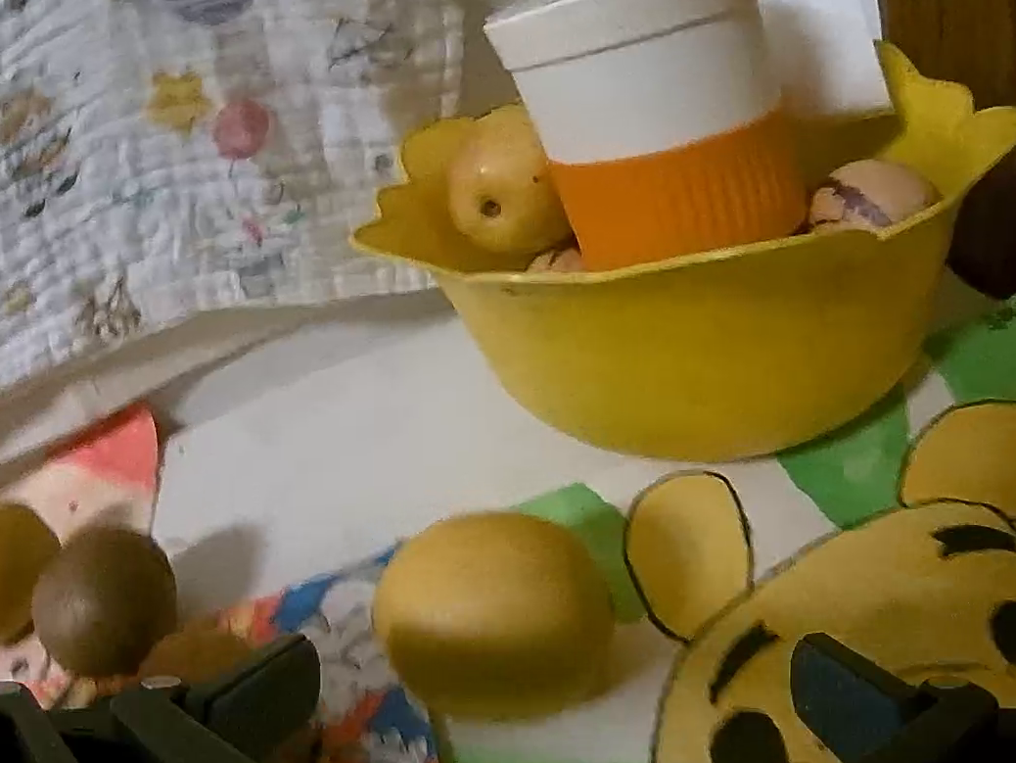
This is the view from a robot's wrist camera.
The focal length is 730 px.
The spot occupied by the yellow fruit @ (498, 617) is where the yellow bowl @ (704, 367) needs to end up; what move in the camera's left/right, up/down and forward/back directions gets it there?
A: 0.051m to the right, 0.060m down, 0.016m back
B: 0.051m to the left, 0.060m down, 0.016m back
C: 0.051m to the left, 0.060m up, 0.016m back
D: 0.051m to the right, 0.060m up, 0.016m back
B: 0.051m to the left, 0.060m down, 0.016m back
For grasp planning: is the width of the yellow fruit @ (498, 617) less than 0.04m?
A: Yes
B: No
B: No
